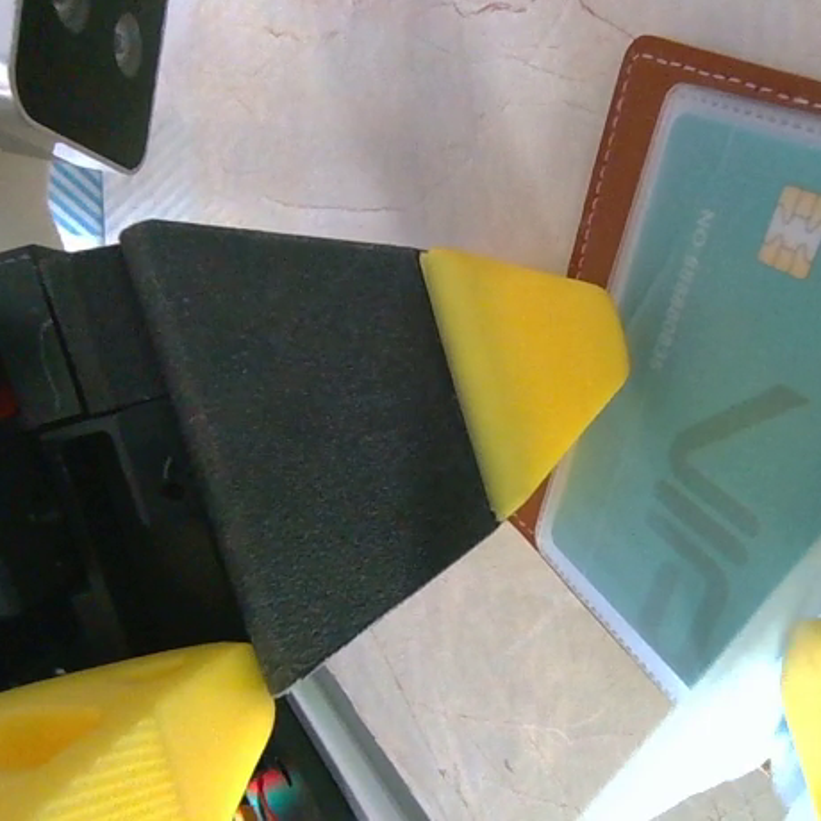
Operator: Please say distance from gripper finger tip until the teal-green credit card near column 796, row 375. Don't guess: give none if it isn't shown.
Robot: ~6.0 cm
